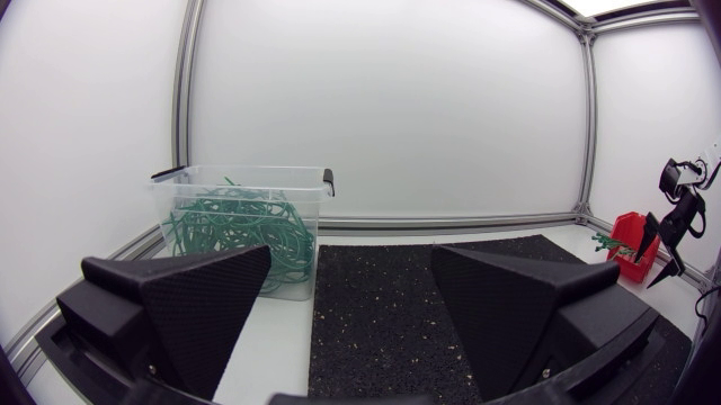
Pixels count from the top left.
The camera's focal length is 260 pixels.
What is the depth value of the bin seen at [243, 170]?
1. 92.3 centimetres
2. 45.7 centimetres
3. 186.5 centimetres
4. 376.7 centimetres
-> 2
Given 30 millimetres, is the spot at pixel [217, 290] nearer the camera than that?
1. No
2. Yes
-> 1
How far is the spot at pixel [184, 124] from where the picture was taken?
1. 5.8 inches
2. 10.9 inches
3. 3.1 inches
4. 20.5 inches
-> 4
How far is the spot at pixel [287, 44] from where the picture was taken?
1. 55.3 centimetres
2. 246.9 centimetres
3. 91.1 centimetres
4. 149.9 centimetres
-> 1
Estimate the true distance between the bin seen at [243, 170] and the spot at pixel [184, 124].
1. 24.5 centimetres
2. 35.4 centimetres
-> 1
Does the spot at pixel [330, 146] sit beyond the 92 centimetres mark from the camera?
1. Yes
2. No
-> 2
